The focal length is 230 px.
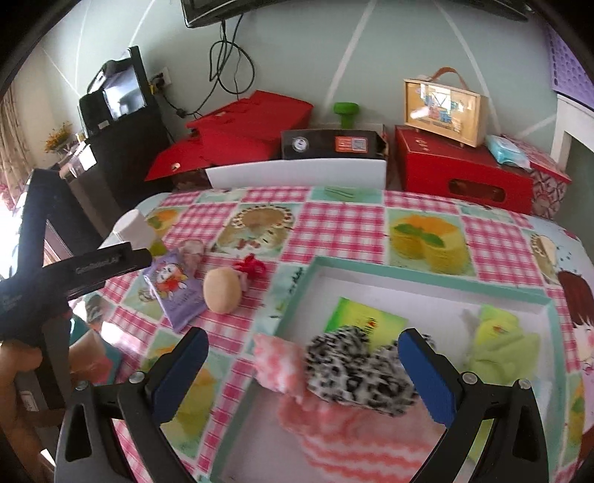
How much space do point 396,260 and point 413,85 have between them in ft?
1.53

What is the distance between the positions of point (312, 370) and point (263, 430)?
72mm

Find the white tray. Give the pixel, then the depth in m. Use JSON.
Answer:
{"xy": [408, 277], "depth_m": 0.204}

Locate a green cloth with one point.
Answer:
(498, 345)

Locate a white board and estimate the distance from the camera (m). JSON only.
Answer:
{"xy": [297, 172], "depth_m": 0.425}

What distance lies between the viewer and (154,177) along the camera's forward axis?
1.874 feet

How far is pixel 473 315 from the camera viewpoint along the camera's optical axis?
17.8cm

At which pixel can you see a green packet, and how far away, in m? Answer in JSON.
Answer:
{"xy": [364, 316], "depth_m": 0.180}

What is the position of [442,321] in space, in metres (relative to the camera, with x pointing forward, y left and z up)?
(0.184, -0.136, -0.057)

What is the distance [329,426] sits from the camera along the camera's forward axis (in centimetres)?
12.0

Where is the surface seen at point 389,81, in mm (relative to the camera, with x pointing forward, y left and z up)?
(449, -245, 499)

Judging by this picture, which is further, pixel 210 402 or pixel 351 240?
pixel 351 240

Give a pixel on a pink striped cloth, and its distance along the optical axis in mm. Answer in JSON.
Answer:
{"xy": [334, 438], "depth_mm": 113}

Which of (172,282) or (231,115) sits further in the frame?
(231,115)

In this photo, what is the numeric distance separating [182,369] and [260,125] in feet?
1.64

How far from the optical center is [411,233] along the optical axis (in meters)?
0.27

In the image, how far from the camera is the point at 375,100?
0.51m

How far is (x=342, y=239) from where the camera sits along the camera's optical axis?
0.938ft

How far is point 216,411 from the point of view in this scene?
16.2 centimetres

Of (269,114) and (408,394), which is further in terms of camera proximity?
(269,114)

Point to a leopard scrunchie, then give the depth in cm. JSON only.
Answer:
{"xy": [356, 367], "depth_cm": 12.0}

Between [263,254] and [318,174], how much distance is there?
0.22m

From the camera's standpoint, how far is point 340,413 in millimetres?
123
